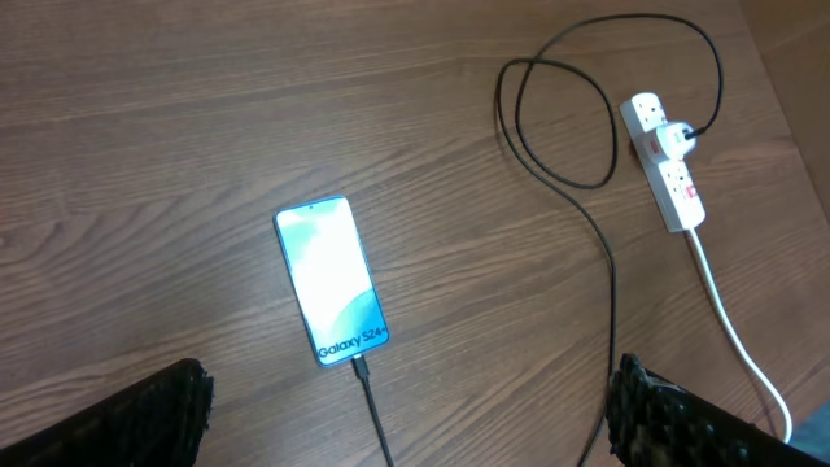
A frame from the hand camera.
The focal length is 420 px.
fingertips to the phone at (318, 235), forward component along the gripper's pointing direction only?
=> 30.6 centimeters.
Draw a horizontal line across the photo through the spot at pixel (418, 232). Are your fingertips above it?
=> No.
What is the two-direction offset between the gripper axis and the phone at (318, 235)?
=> Left: 9.7 centimeters; down: 11.4 centimeters.
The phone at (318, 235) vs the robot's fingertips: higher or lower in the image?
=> Higher.
